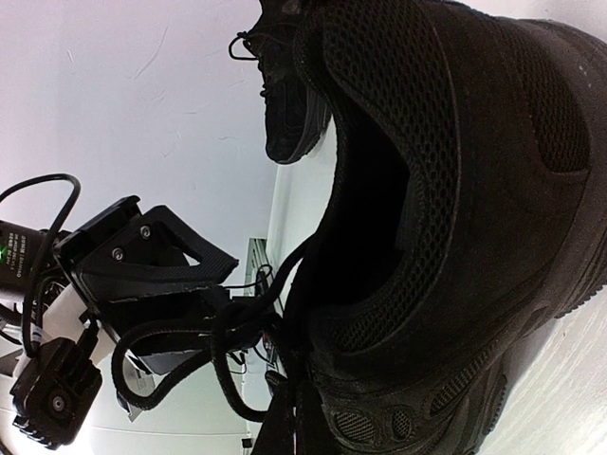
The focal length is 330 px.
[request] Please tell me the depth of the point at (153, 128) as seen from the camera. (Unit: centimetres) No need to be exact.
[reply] Its depth is about 58 centimetres.
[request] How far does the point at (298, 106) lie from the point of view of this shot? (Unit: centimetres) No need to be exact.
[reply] The depth is 36 centimetres.
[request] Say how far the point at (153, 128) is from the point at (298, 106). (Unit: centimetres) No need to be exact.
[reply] Best guess: 36 centimetres.
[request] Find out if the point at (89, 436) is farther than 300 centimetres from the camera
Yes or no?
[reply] No.
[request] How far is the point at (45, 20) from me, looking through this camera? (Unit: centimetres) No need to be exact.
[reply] Roughly 42 centimetres.
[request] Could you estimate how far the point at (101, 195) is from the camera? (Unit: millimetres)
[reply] The point at (101, 195) sits about 614 millimetres away.
